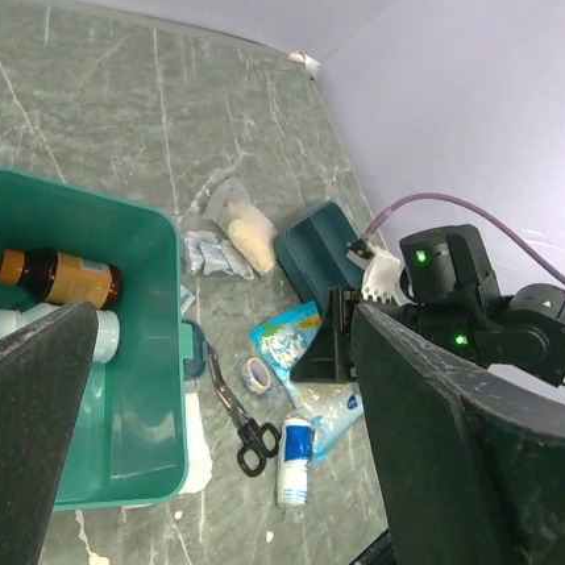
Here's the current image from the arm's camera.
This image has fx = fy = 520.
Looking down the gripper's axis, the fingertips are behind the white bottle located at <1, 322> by 12.7 centimetres.
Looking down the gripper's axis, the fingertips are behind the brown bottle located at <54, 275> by 17.5 centimetres.
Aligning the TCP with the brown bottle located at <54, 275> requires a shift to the left.
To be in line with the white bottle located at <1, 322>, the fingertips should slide 18.5 centimetres to the left.
